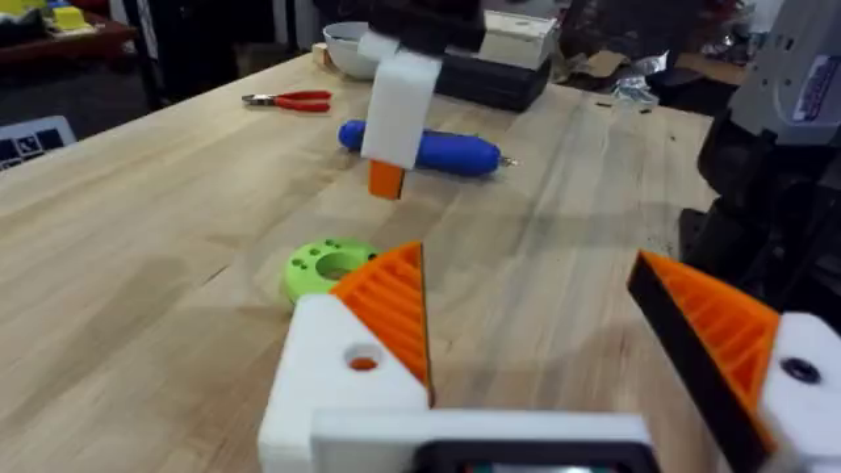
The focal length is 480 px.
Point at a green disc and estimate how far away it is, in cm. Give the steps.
Pixel: (331, 256)
Edge pixels: (284, 278), (376, 250)
Size in pixels = √((376 − 284)² + (278 − 250)²) = 96 px
Actual size ≈ 8.2 cm
Depth = focal length × actual size / size in pixels = 480 × 8.2 / 96 = 41.0 cm
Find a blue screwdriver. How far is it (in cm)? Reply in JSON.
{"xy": [460, 155], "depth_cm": 56.6}
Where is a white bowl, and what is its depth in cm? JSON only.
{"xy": [339, 41], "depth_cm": 78.0}
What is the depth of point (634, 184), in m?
0.608
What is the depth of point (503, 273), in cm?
44.3
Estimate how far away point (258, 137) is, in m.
0.630
